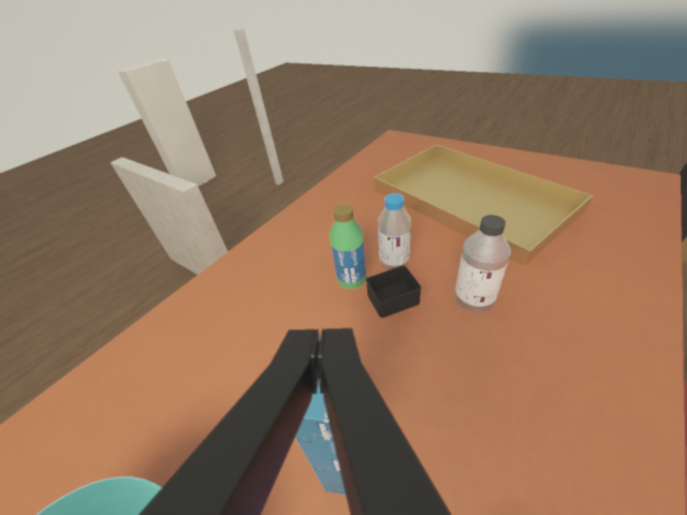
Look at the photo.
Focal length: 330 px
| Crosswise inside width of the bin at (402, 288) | 6 centimetres |
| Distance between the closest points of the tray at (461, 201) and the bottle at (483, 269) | 9 centimetres |
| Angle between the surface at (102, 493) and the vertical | 1° |
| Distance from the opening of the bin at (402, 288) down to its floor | 4 centimetres |
